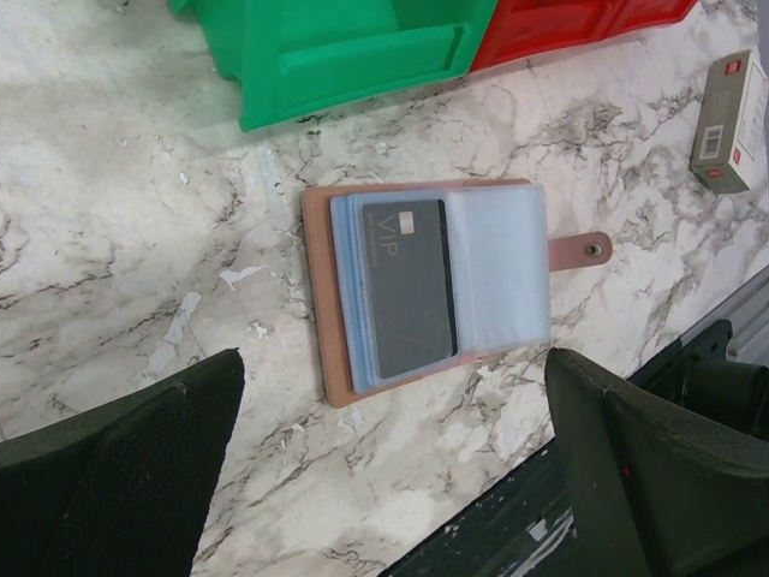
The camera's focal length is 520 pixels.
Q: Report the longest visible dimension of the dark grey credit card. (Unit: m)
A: 0.085 m
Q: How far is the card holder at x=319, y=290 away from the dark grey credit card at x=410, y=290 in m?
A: 0.050 m
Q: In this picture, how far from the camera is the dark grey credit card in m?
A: 0.267 m
